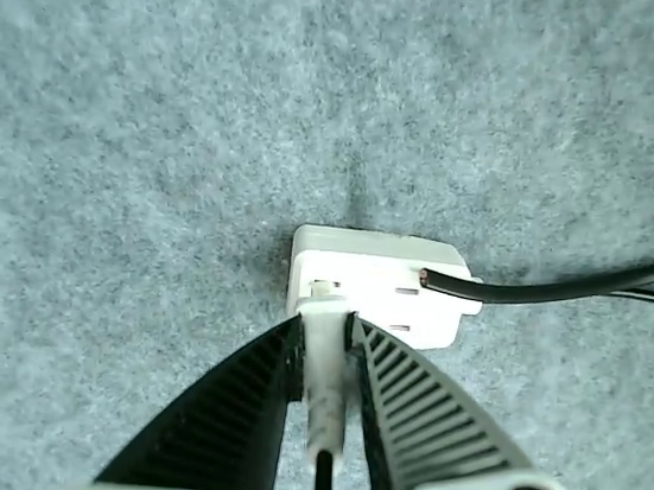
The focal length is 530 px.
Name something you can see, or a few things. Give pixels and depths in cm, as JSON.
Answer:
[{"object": "white outlet socket", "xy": [372, 285], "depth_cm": 14.7}, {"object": "white two-prong plug", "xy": [323, 370], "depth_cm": 12.5}]

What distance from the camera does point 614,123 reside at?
0.15 metres

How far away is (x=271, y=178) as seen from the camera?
0.15 m

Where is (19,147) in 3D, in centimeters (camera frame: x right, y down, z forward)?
(-8.3, -2.6, 14.9)

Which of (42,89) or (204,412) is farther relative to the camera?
(42,89)

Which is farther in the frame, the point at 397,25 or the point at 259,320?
the point at 259,320

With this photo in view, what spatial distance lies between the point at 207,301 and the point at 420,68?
0.09m

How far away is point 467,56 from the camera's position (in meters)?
0.14

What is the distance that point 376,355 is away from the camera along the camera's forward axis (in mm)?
115

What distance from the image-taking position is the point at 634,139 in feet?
0.49

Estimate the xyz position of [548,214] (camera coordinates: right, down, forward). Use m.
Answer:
(0.066, -0.009, 0.159)

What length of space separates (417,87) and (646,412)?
0.15 m

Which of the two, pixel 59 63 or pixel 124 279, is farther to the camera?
pixel 124 279

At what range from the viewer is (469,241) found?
162 millimetres

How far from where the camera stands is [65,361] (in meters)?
0.18

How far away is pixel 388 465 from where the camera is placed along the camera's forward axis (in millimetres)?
85

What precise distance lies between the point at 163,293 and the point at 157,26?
0.08 meters

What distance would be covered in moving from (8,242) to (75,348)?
40 mm
